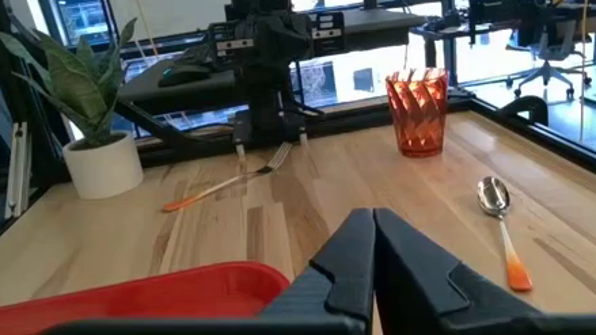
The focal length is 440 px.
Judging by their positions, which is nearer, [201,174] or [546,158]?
[546,158]

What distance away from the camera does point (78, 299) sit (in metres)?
0.392

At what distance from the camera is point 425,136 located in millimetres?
611

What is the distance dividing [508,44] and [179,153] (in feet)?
9.937

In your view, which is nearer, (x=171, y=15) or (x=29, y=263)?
(x=29, y=263)

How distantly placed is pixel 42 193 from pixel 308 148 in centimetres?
42.2

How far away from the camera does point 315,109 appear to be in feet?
2.683

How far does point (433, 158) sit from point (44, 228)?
1.715 ft

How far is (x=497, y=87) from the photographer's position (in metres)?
3.384

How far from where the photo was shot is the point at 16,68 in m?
0.661

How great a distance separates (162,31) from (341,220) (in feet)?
10.337

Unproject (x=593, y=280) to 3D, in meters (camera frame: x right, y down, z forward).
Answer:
(0.237, 0.090, 0.334)

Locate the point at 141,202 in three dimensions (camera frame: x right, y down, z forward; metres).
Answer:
(-0.212, 0.048, 0.622)

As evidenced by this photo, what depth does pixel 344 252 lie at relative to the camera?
3.10 inches

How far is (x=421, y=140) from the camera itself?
0.613 m

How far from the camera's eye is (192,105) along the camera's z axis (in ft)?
3.469

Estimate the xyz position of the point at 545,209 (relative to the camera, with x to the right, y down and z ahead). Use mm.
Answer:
(257, 44, 439)

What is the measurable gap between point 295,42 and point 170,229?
266 millimetres

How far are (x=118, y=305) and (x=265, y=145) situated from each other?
40.2 centimetres

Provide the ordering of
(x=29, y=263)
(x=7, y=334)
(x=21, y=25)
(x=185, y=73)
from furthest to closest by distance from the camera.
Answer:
1. (x=185, y=73)
2. (x=21, y=25)
3. (x=29, y=263)
4. (x=7, y=334)

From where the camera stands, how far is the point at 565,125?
116.11 inches

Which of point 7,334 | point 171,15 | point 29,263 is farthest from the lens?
point 171,15

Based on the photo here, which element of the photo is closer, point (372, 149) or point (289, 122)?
point (372, 149)
